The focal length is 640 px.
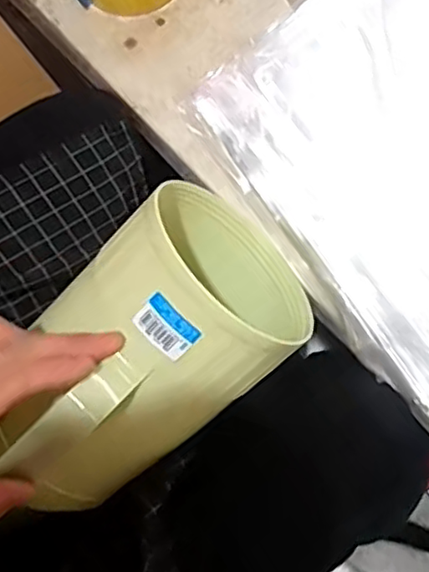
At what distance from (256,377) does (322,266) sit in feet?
0.31

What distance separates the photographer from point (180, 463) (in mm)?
431

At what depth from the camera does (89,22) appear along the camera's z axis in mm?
547

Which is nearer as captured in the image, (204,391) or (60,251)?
(204,391)

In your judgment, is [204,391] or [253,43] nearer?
[204,391]

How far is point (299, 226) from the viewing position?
1.504 feet

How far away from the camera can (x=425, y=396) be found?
425 mm

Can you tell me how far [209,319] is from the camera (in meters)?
0.37

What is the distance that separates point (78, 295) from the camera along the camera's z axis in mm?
423

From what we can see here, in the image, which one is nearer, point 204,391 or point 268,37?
point 204,391

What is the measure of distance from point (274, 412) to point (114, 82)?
290 mm

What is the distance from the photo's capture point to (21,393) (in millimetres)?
350

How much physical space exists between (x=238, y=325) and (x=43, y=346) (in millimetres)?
103

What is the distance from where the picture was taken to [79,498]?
43.7 cm

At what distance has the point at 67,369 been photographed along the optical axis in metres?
0.36

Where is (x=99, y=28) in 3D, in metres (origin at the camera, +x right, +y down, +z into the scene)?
(-0.097, -0.221, 0.542)

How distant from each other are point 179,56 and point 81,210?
0.510 feet

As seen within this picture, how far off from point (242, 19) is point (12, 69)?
0.691 ft

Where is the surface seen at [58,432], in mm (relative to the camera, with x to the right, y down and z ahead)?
(-80, 75, 373)

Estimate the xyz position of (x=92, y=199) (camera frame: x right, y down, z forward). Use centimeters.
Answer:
(-8.8, -6.6, 48.7)

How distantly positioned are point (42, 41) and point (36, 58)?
17 mm
